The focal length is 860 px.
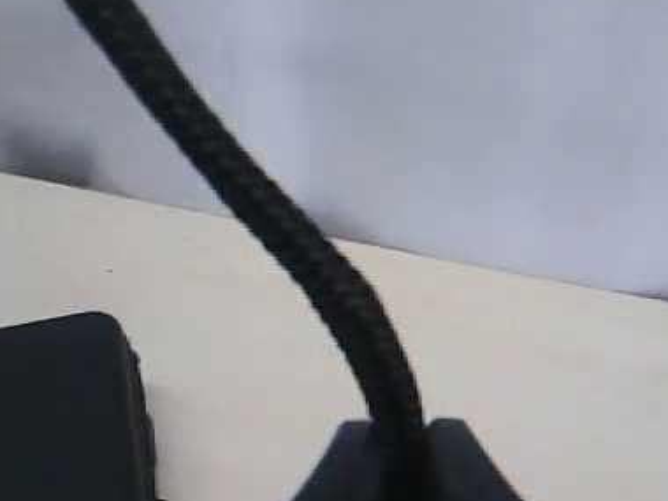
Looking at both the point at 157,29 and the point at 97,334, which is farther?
the point at 157,29

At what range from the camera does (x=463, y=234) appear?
0.50m

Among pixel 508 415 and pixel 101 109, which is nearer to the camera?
pixel 508 415

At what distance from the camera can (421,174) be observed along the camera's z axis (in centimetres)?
47.5

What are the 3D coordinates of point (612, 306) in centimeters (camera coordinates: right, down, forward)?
(15.9, 3.2, 48.8)

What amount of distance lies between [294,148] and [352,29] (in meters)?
0.09

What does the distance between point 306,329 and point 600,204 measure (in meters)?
0.17

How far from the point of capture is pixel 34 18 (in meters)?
0.48

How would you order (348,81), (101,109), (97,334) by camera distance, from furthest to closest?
(101,109), (348,81), (97,334)

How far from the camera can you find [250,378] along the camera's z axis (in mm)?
450

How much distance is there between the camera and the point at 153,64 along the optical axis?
0.10 m

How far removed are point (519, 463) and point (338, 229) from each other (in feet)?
0.59

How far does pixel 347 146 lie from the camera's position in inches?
18.74

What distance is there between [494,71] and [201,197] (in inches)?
7.96

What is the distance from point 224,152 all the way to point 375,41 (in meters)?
0.34

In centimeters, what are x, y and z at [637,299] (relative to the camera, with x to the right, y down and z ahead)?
(17.5, 2.8, 49.2)

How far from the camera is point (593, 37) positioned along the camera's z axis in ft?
1.28

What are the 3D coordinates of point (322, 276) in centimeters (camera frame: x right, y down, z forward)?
(-0.1, 0.3, 10.2)

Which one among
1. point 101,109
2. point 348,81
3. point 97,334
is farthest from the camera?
point 101,109

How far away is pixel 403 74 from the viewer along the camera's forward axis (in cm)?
43.3

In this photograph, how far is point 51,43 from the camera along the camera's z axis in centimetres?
48.7

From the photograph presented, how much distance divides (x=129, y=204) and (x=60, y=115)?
0.06 metres

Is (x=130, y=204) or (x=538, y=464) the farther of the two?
(x=130, y=204)
